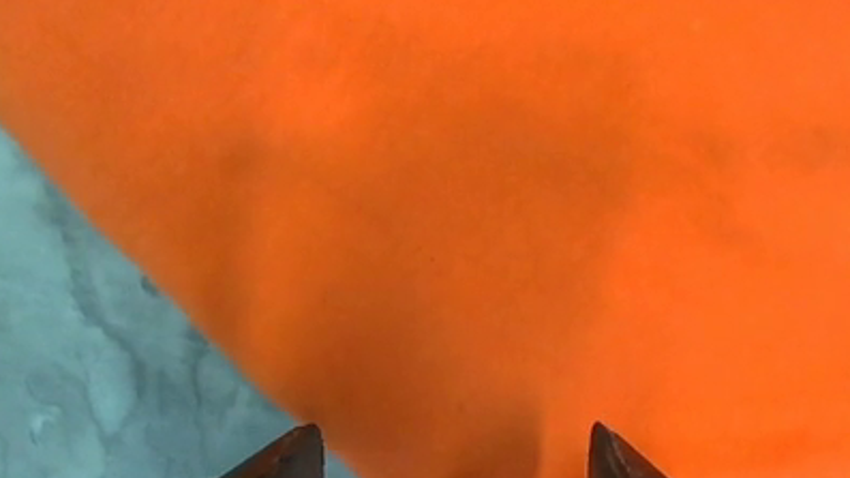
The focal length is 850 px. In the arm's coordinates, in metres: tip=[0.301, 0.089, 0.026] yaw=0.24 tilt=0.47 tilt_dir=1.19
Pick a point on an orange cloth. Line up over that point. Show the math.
Orange cloth: pixel (733, 148)
Going straight down, the gripper lands at: (430, 399)
Gap right in the image: about 0.058 m
Gap up in the image: about 0.044 m
Image right, in the arm's axes = (cos(yaw), sin(yaw)) = (cos(0.24), sin(0.24)) = (0.971, 0.238)
Image up, in the arm's axes = (-sin(yaw), cos(yaw)) = (-0.238, 0.971)
Move = gap right * image right + gap up * image up = 0.058 * (0.971, 0.238) + 0.044 * (-0.238, 0.971) = (0.046, 0.057) m
New position = tip + move = (0.301, 0.089) + (0.046, 0.057) = (0.347, 0.146) m
Length of the move = sqrt(0.046^2 + 0.057^2) = 0.073 m
Already lined up (within 0.02 m)? 0.073 >= 0.02, so no
